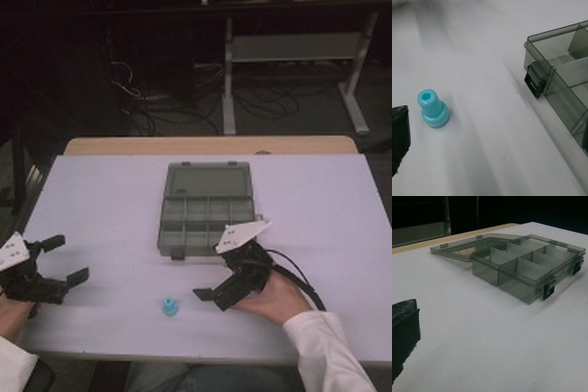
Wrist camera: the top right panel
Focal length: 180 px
| estimated width of the small light-blue plastic peg @ (432, 108) (cm) | 2.4 |
| distance from camera to the small light-blue plastic peg @ (432, 108) (cm) | 15.8 |
